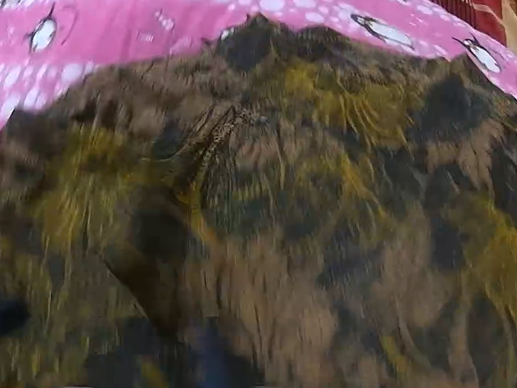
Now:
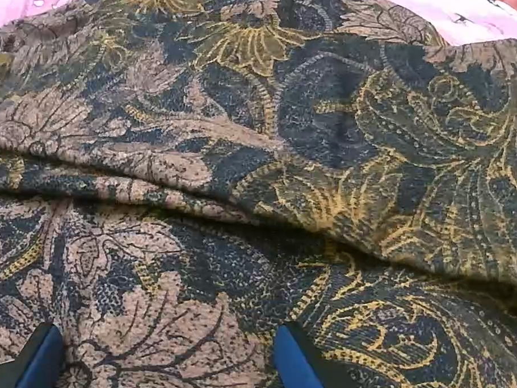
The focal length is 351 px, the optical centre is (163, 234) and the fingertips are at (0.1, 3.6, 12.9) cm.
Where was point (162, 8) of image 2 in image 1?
[351, 120]
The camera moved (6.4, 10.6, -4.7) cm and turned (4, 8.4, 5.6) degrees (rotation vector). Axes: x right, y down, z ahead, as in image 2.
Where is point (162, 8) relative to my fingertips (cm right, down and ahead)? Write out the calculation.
In image 1: (351, 120)
Lens distortion: too large to triangulate
Depth ≈ 20.6 cm
Right of the camera ≈ -0.1 cm
Down from the camera ≈ -15.6 cm
Offset = (right, down, depth) − fingertips = (-0.1, -15.6, 20.6) − (0.1, 3.6, 12.9) = (-0.2, -19.2, 7.7) cm
Between the fingers? no
